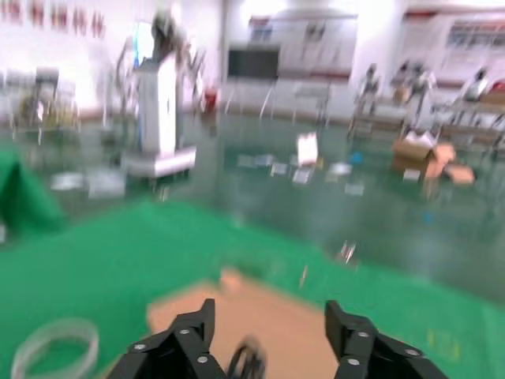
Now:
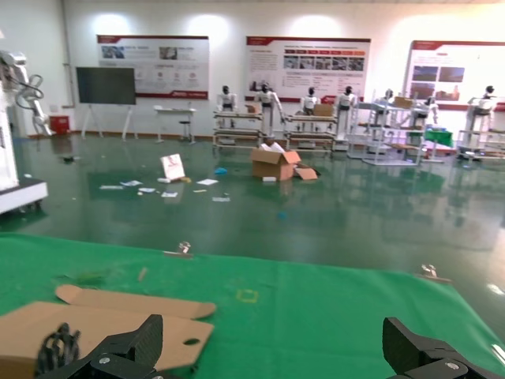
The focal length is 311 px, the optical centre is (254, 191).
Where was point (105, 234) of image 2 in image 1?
[238, 207]
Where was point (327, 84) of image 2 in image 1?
[502, 67]
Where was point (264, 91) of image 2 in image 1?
[417, 74]
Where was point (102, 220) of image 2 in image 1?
[237, 193]
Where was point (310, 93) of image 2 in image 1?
[478, 78]
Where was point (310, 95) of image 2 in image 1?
[477, 80]
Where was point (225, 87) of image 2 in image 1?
[371, 68]
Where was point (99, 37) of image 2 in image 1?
[251, 18]
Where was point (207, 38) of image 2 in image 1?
[357, 16]
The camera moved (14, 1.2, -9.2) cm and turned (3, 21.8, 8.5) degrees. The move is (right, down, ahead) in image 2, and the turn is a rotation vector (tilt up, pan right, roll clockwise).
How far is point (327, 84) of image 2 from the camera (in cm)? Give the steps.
In image 1: (502, 67)
Lens distortion: small
Corrected for the turn = (502, 67) rotated by (-3, -21.8, -8.5) degrees = (331, 85)
Parallax in x = 331 - 327 = 4 px, too small to triangulate
Estimated depth ≈ 635.2 cm
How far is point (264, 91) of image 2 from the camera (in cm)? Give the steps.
In image 1: (417, 74)
Lens distortion: small
Corrected for the turn = (417, 74) rotated by (-3, -21.8, -8.5) degrees = (270, 91)
Parallax in x = 270 - 264 = 6 px, too small to triangulate
Estimated depth ≈ 628.5 cm
